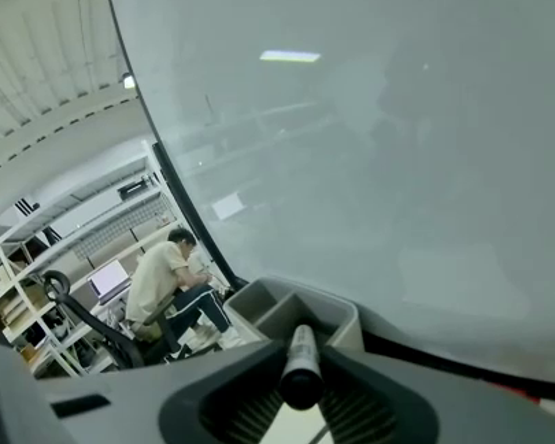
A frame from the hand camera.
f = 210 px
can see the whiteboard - True
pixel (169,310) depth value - 120.4 centimeters
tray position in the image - (266,296)
